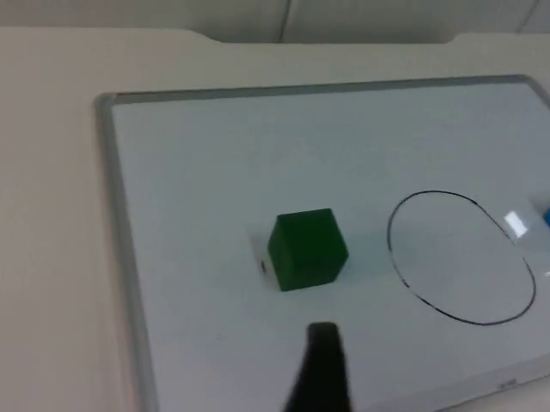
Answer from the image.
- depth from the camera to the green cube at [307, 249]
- 41.6 cm.
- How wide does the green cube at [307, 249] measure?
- 6.8 cm.
